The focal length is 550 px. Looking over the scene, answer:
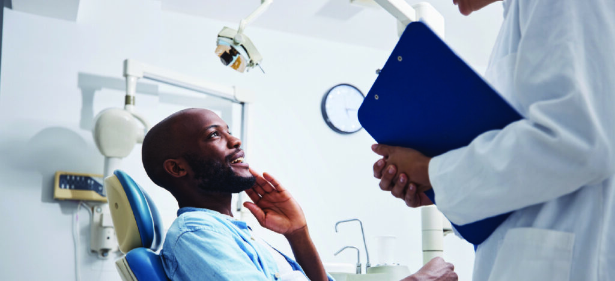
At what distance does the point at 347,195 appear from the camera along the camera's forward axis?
3.21 metres

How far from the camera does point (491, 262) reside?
0.78m

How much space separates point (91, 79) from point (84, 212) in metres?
0.61

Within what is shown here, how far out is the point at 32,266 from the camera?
230 centimetres

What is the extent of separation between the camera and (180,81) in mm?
2576

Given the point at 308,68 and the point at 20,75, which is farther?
the point at 308,68

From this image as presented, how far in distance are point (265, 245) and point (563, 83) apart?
3.00ft

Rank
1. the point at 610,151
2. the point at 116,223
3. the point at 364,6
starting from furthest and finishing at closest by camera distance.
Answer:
the point at 364,6, the point at 116,223, the point at 610,151

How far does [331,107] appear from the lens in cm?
327

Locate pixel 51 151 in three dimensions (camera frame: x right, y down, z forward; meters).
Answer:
(-1.12, 0.05, 2.42)

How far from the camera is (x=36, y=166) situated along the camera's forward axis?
239cm

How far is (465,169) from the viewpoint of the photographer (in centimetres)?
73

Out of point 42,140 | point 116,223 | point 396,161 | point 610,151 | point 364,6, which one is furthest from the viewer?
point 364,6

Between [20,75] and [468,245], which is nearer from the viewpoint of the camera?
[20,75]

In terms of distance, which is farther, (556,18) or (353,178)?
(353,178)

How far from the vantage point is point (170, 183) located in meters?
1.39

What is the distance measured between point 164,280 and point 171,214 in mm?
1504

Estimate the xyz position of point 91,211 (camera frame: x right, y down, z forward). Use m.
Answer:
(-0.94, 0.31, 2.42)

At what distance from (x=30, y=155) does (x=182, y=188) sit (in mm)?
1329

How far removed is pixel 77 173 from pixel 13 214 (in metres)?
0.30

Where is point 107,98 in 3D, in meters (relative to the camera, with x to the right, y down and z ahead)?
(-0.92, -0.20, 2.55)

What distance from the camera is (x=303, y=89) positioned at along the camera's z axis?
126 inches

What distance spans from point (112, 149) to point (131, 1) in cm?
81
